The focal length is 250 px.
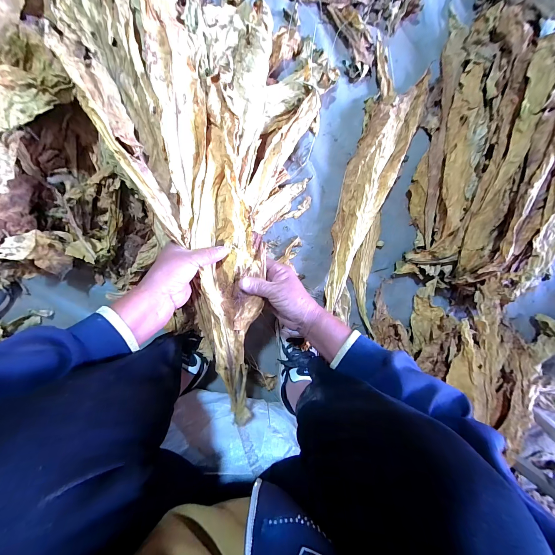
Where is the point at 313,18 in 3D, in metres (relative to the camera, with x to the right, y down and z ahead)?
(0.071, -0.507, 0.488)

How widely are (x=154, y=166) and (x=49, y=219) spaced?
29.0 centimetres

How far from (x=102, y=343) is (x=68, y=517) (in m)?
0.171

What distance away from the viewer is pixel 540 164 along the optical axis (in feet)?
1.346

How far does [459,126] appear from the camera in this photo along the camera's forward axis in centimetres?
49.2

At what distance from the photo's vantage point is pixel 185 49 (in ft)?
1.163

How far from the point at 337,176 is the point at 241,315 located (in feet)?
1.181

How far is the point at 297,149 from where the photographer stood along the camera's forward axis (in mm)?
514

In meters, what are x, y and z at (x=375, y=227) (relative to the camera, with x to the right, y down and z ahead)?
(0.209, -0.108, 0.535)

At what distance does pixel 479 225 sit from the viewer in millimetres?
469

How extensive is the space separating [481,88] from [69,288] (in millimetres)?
926

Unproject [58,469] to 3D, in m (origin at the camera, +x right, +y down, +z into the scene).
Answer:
(-0.119, 0.104, 0.135)

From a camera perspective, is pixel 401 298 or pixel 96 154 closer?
pixel 96 154

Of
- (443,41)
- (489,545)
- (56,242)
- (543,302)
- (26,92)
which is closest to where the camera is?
(489,545)

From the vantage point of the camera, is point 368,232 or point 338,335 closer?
point 338,335

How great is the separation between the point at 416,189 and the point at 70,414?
63.9 centimetres

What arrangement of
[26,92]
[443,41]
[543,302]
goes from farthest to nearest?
[543,302] > [443,41] > [26,92]

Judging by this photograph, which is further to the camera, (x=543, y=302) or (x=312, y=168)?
(x=543, y=302)

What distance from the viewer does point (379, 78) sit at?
1.655 ft

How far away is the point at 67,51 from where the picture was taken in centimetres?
30.6

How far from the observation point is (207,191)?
36.9 cm

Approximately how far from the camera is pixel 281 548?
141 millimetres

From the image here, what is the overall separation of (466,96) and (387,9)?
23.1 centimetres
